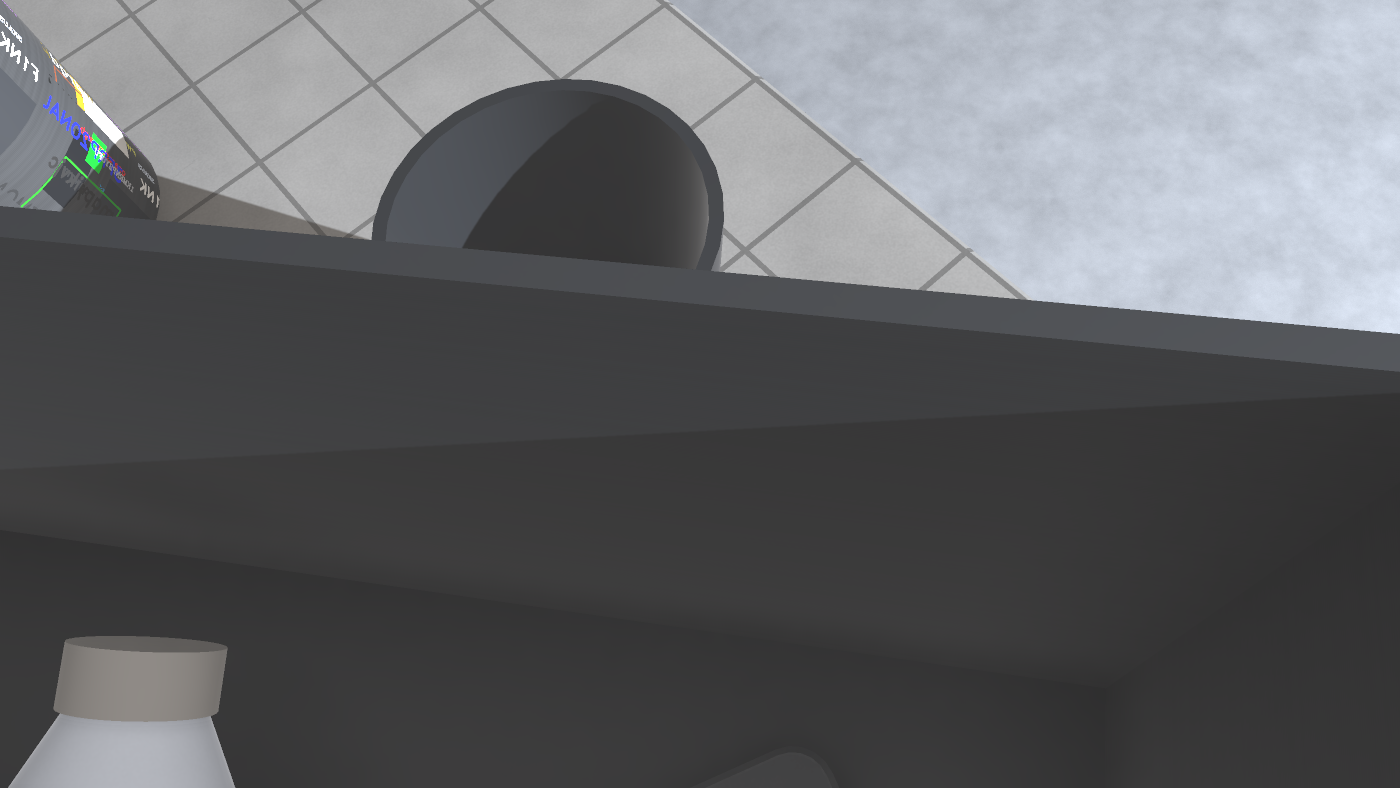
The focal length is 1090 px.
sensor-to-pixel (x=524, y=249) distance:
26.7 cm
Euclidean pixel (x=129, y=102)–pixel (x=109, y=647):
22.1 cm
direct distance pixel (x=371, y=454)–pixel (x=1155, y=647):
15.1 cm
